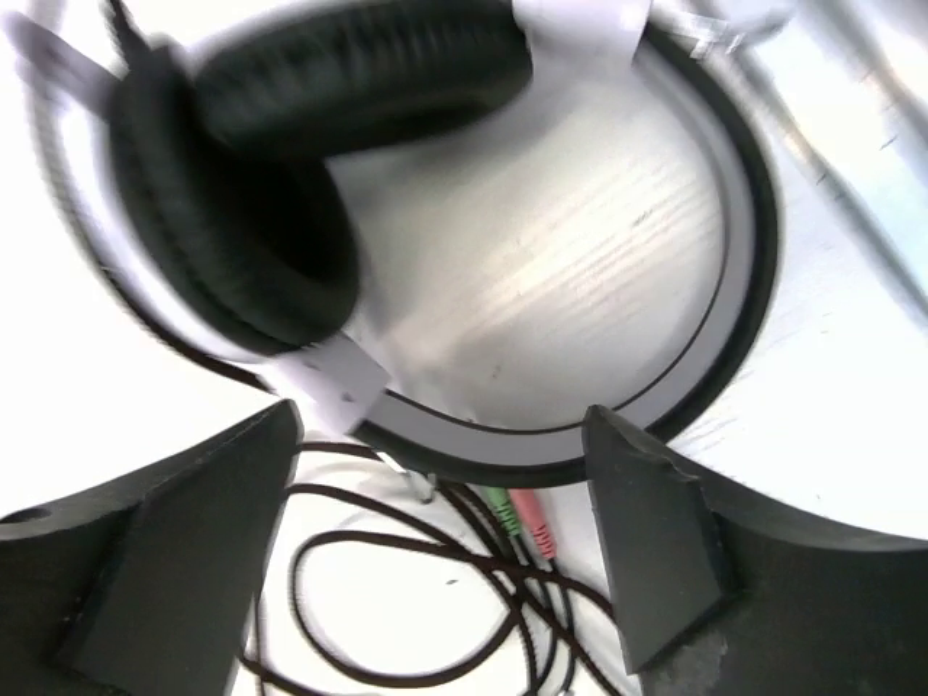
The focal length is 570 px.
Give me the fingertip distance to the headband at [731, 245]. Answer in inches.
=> approximately 4.6 inches
